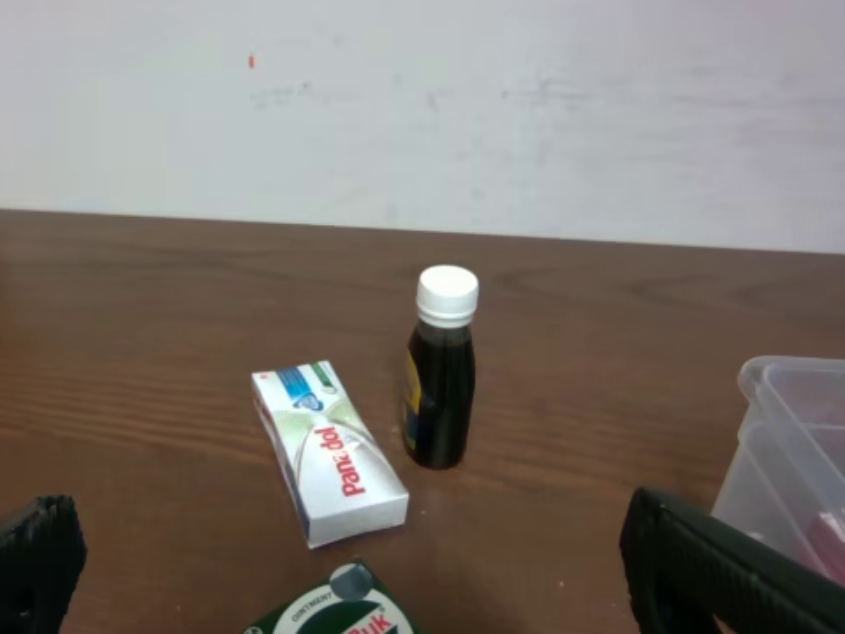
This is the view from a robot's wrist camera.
between the white cap at pixel 449,284 and the white Panadol box at pixel 347,492, the smaller one irl is the white cap.
The vertical direction in the picture that takes the white Panadol box at pixel 347,492 to the white cap at pixel 449,284 is up.
